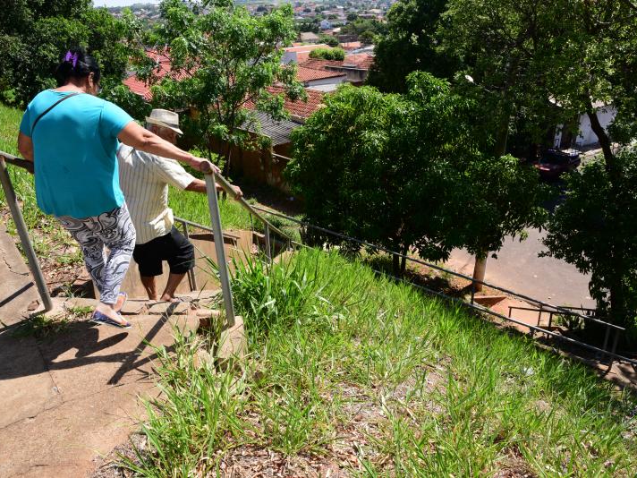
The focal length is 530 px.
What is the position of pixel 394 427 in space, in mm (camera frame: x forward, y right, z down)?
(2624, 376, 936)

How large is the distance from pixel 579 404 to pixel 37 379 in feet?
11.3

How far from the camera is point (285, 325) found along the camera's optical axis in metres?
3.33

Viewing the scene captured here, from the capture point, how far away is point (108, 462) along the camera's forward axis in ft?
7.49

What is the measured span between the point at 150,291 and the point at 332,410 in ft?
6.58

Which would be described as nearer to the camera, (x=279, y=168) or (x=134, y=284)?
(x=134, y=284)

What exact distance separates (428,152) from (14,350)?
8705 mm

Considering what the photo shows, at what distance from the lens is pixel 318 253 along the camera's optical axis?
4.48 meters

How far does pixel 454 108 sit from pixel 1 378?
30.4ft

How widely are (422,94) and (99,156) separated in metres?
8.82

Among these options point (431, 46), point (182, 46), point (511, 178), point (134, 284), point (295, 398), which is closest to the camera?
point (295, 398)

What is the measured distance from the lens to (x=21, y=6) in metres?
19.6

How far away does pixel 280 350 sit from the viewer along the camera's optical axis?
3.07 m

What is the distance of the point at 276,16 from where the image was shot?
13313 mm

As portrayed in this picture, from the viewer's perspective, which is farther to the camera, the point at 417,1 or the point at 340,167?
the point at 417,1

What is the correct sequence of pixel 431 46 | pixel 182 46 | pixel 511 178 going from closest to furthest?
1. pixel 511 178
2. pixel 182 46
3. pixel 431 46

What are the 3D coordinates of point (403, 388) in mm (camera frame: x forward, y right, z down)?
(3146, 509, 893)

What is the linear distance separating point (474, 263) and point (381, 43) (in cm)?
1173

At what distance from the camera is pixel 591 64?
9.87m

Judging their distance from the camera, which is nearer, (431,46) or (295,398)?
(295,398)

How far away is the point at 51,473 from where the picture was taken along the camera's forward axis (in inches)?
87.7

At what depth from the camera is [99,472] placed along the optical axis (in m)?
2.25

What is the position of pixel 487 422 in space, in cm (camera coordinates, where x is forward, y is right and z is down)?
(282, 90, 98)
